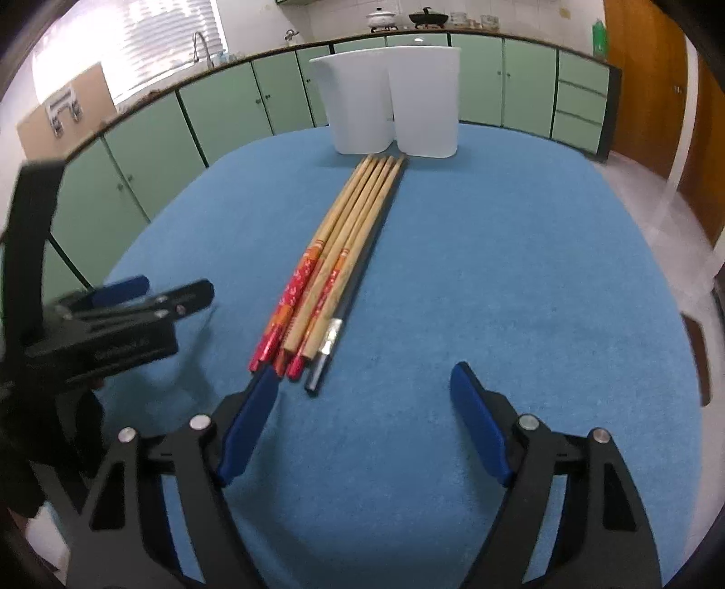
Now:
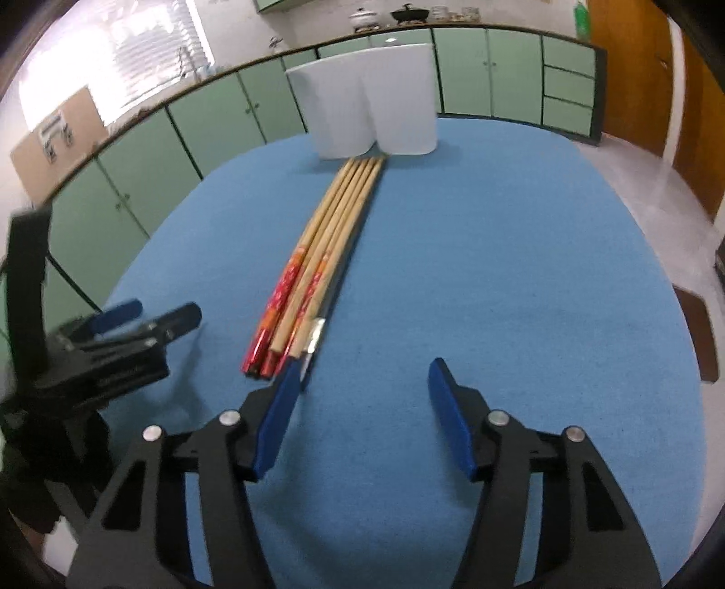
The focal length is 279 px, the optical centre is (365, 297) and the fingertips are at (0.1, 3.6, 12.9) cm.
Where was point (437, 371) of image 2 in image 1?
[461, 376]
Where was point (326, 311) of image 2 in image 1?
[344, 312]
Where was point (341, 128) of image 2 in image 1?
[361, 124]
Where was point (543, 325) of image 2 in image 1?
[562, 339]
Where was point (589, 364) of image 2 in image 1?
[604, 379]
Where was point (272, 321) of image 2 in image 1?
[285, 318]
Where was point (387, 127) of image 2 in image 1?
[408, 127]
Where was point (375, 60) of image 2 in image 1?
[403, 58]
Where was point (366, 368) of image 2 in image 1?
[386, 373]
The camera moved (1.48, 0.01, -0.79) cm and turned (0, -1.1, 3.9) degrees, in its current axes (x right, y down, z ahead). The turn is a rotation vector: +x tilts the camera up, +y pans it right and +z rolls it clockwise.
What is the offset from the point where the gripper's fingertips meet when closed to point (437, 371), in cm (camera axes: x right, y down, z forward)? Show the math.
Match in image 1: (461, 376)
Lens distortion: too large to triangulate
Depth: about 11.3 cm
Right of the camera: about 3.1 cm
Down from the camera: about 3.2 cm
From the fingertips = (right, down, depth) - fingertips = (3.1, 3.2, 11.3) - (0.1, 3.6, 12.9) = (3.0, -0.4, -1.6) cm
Between the fingers? maybe
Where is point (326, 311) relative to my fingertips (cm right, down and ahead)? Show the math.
Match in image 1: (344, 312)
Lens distortion: small
Without the rotation = (344, 312) rotated by (0, 1.1, -3.9) degrees = (350, 313)
Parallax in x = 350 - 326 = 24 px
Pixels from centre = 350 - 365 = -15 px
Depth = (focal length * move right - pixels from centre * move ahead) / parallax = (279 * 1.48 - (-15) * (-0.79)) / 24 = (412.92 - 11.85) / 24 = 401.07 / 24 = 16.7 cm
Right of the camera = (x - centre x) * depth / focal length = (326 - 365) * 16.7 / 279 = -2.3 cm
Down from the camera = (y - centre y) * depth / focal length = (311 - 297) * 16.7 / 279 = 0.8 cm
From the fingertips = (right, down, depth) - fingertips = (-2.3, 0.8, 16.7) - (0.1, 3.6, 12.9) = (-2.4, -2.8, 3.8) cm
Between the fingers? no
